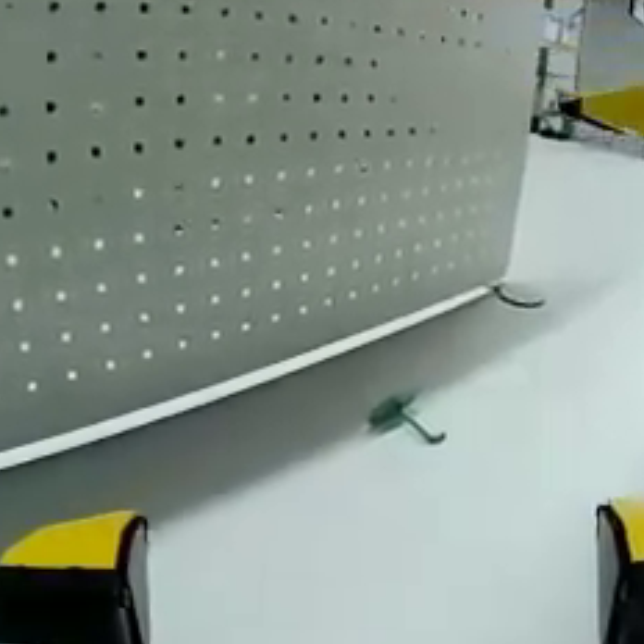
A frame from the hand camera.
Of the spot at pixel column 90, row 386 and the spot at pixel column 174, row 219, the spot at pixel column 90, row 386 is lower.
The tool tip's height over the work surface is 151 mm.
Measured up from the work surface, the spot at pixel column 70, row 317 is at 89 mm.
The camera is 238 mm above the work surface.
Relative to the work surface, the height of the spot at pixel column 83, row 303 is 95 mm.
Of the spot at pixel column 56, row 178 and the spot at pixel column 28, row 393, the spot at pixel column 28, row 393 is lower.
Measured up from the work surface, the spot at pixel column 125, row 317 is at 80 mm.
